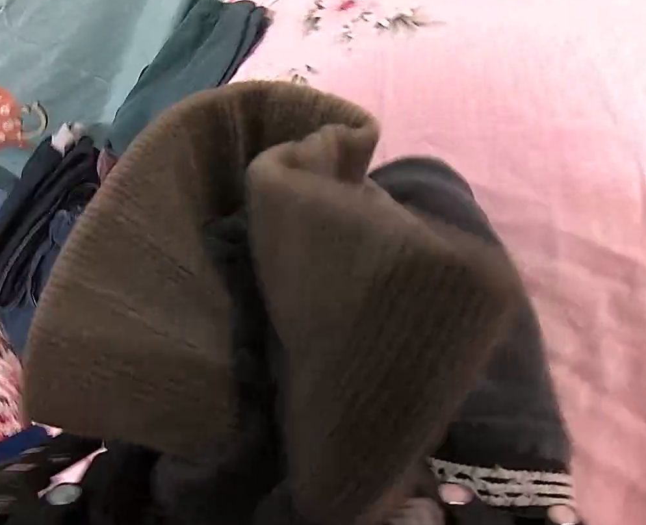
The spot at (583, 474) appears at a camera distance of 0.119 metres.
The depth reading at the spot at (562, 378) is 0.144 metres.
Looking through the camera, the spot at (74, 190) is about 0.474 metres away.
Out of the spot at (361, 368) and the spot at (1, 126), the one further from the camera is the spot at (1, 126).
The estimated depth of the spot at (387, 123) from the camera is 0.267 metres.
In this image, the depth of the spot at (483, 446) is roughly 0.096 metres.
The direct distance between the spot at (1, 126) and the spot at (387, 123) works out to 0.629 metres.
